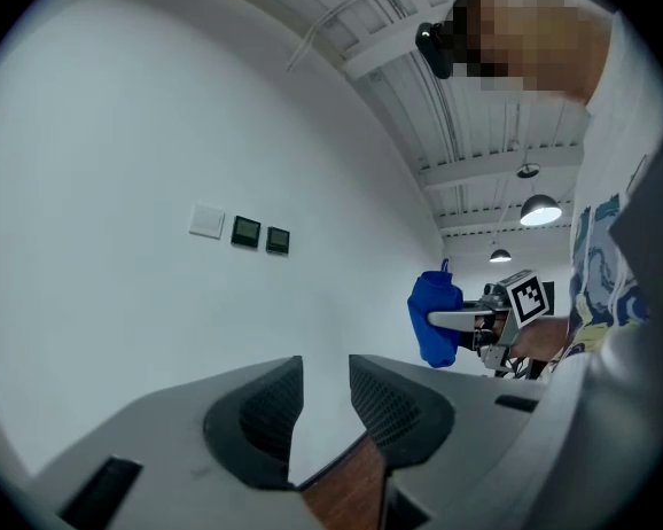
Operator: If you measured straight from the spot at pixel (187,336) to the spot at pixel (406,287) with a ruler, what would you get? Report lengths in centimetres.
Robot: ~161.4 centimetres
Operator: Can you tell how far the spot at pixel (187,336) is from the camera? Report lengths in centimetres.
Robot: Depth: 34.6 centimetres.
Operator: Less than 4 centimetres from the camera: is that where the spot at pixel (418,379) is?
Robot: no
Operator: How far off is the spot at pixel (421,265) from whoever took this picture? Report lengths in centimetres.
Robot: 208.1 centimetres.
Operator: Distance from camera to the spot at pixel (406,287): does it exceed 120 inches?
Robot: no
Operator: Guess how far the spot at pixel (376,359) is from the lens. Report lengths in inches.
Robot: 3.8 inches, roughly.
